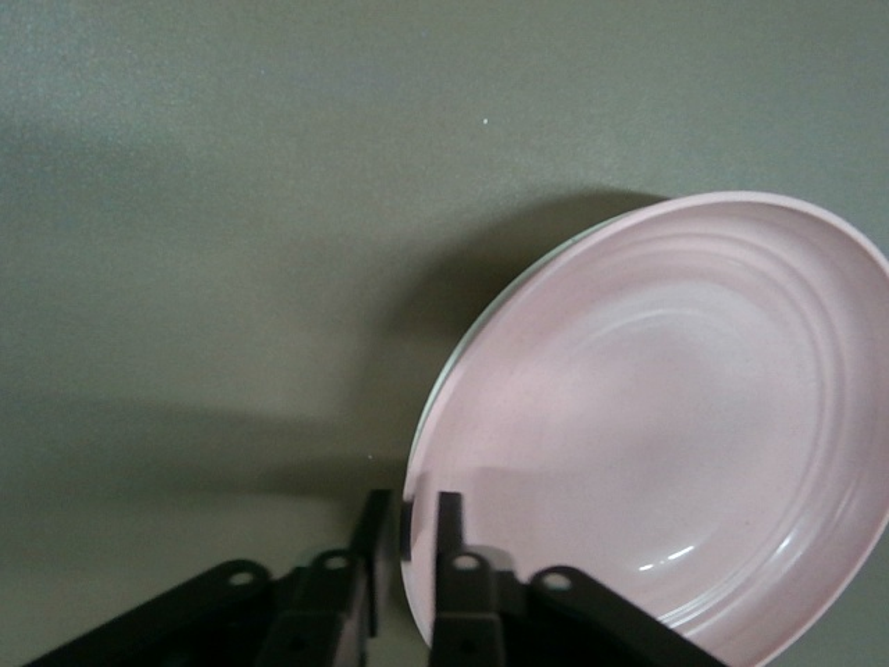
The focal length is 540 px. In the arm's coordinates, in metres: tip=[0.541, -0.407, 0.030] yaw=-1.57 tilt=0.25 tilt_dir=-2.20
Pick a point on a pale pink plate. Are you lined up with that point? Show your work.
Pale pink plate: pixel (659, 420)
Where the gripper would land: (415, 543)
Gap right in the image ≈ 0.082 m
Gap up in the image ≈ 0.030 m
Image right, in the arm's axes = (cos(yaw), sin(yaw)) = (cos(-1.57), sin(-1.57)) = (0.001, -1.000)
Image up, in the arm's axes = (-sin(yaw), cos(yaw)) = (1.000, 0.001)
Move = gap right × image right + gap up × image up = 0.082 × (0.001, -1.000) + 0.030 × (1.000, 0.001) = (0.030, -0.082) m
Target = tip + move = (0.541, -0.407) + (0.030, -0.082) = (0.571, -0.489) m
Length of the move = √(0.030² + (-0.082)²) = 0.087 m
Lined up (within 0.02 m)? 0.087 ≥ 0.02, so no
